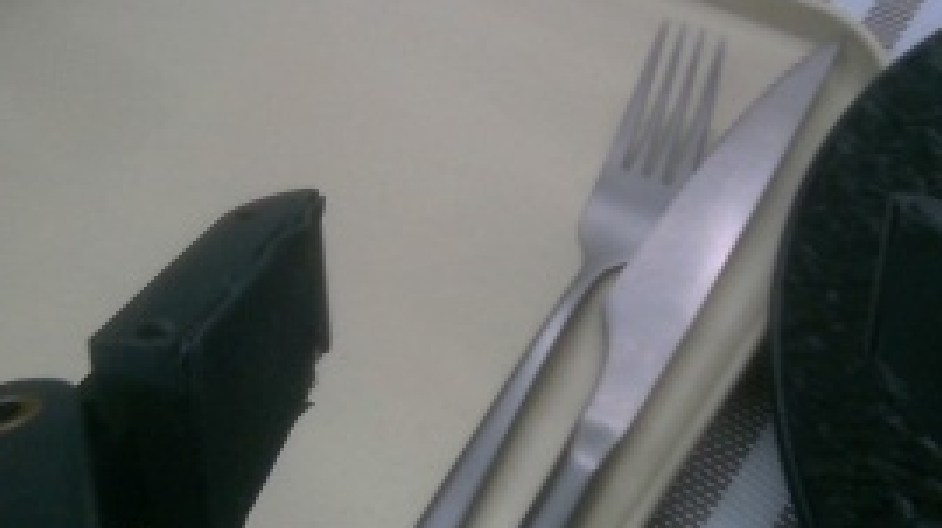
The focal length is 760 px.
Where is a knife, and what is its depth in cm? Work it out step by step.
Pixel: (667, 284)
Opposite edges: (610, 292), (683, 334)
Size in pixels = √((683 - 610)² + (334 - 292)²) = 84 px
Actual size ≈ 2.0 cm
Depth = focal length × actual size / size in pixels = 760 × 2.0 / 84 = 18.1 cm
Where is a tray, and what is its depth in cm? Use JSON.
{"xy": [232, 15], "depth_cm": 27.8}
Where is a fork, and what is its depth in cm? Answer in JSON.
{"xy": [660, 141], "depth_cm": 21.1}
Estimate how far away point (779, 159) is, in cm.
19.6
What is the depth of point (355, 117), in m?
0.239
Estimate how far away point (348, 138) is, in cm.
23.5
